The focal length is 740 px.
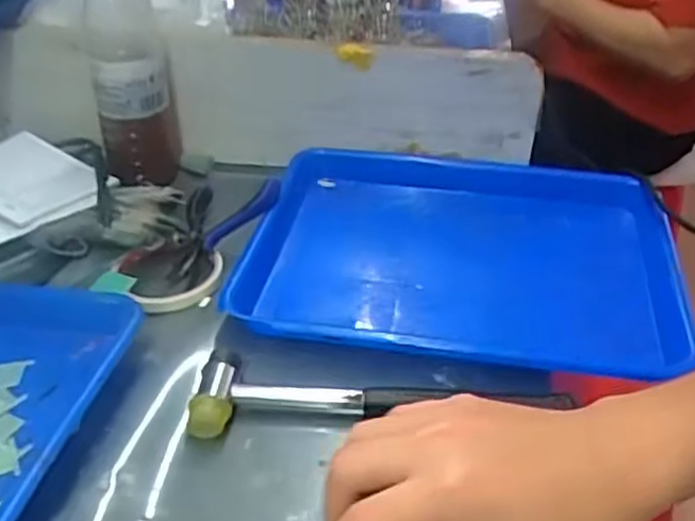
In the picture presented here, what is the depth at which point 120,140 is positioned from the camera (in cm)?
65.5

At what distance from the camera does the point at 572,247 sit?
1.988 feet

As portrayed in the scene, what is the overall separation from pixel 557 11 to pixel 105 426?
2.554ft

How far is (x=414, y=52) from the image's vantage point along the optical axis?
0.617m

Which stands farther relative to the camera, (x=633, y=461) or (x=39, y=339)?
(x=39, y=339)

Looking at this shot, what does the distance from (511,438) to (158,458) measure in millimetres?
242

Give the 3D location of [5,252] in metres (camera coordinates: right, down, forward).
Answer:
(-0.264, -0.007, 0.582)

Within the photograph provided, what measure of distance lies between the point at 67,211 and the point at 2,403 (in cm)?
18.9

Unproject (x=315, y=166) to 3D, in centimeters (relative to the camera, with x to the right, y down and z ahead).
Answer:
(-2.9, -8.7, 67.4)

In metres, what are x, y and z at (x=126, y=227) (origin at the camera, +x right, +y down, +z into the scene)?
(-0.177, -0.027, 0.598)

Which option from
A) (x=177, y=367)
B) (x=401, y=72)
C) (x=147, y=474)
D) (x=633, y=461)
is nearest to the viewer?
(x=633, y=461)

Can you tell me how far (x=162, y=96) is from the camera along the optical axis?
65.3 cm

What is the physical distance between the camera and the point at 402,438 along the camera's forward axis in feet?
1.094

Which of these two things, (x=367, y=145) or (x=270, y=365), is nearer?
(x=270, y=365)

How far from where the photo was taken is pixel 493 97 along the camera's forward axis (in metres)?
0.628

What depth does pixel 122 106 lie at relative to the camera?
2.051ft

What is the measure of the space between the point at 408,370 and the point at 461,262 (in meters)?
0.135

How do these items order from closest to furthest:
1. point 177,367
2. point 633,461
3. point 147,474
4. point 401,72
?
point 633,461, point 147,474, point 177,367, point 401,72

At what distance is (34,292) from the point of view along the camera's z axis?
1.744 ft

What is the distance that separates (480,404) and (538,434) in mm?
34

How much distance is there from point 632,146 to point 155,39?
2.108ft

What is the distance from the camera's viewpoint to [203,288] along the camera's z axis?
56.4cm

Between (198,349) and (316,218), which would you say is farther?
(316,218)
